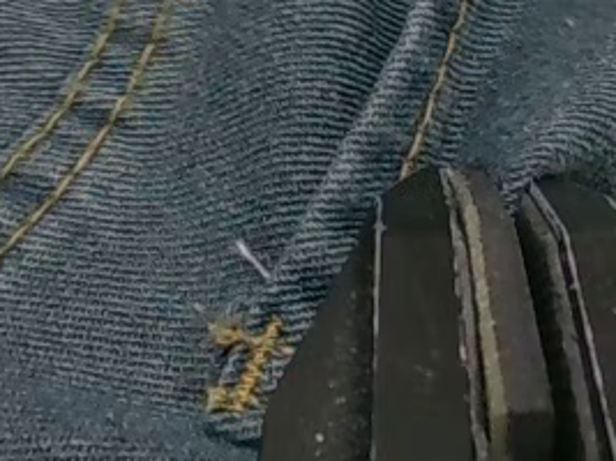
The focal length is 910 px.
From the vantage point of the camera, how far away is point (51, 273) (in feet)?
0.35

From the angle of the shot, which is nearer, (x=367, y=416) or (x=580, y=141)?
(x=367, y=416)

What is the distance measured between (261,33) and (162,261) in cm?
3.0

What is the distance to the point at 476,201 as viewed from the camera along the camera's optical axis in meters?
0.08

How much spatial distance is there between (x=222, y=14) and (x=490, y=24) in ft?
0.11

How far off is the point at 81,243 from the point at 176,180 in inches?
0.49

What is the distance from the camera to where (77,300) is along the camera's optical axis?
0.344 feet

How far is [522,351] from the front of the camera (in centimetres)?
6.4

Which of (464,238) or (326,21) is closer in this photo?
(464,238)

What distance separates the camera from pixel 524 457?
6.1 cm

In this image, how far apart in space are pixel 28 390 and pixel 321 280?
3.1 centimetres

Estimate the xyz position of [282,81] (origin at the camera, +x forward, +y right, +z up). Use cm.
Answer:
(10.7, -0.3, 1.8)

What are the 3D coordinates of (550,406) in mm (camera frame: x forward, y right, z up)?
(61, 16, -12)

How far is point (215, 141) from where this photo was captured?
11.0 centimetres

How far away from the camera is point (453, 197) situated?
7.9 cm

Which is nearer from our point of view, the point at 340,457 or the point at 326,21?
the point at 340,457

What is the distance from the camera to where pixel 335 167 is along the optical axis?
0.327ft

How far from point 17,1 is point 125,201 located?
0.108 feet

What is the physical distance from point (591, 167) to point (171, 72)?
0.177ft

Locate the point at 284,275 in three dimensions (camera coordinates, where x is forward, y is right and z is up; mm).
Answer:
(98, -2, -5)

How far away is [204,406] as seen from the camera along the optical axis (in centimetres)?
9.6
